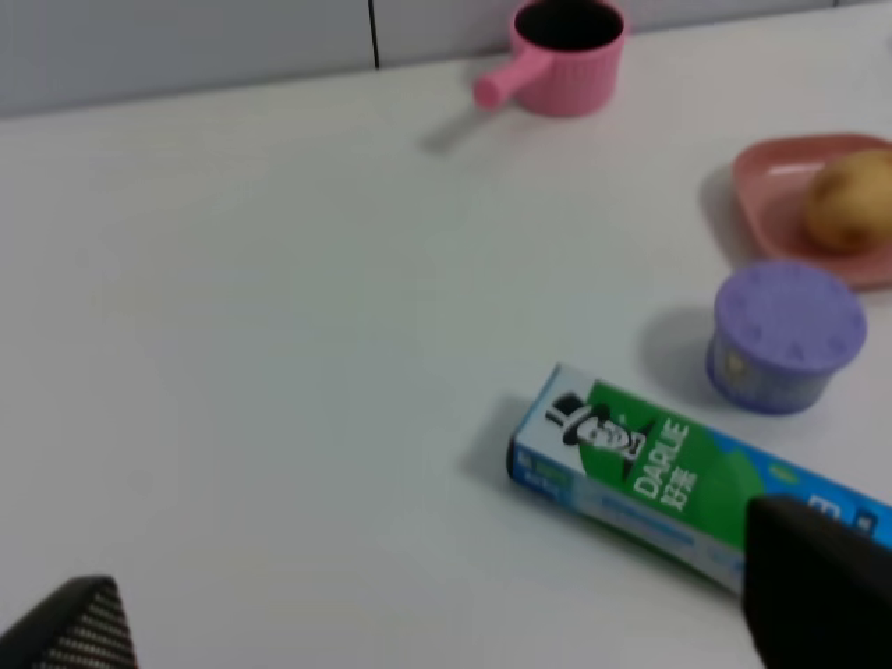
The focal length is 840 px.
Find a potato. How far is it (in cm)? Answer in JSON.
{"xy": [850, 194], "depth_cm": 52.9}
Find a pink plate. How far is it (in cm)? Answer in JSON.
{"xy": [775, 170], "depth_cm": 62.0}
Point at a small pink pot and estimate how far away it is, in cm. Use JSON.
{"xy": [555, 82], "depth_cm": 65.4}
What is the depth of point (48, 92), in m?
0.697
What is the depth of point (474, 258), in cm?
57.0
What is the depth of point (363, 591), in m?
0.410
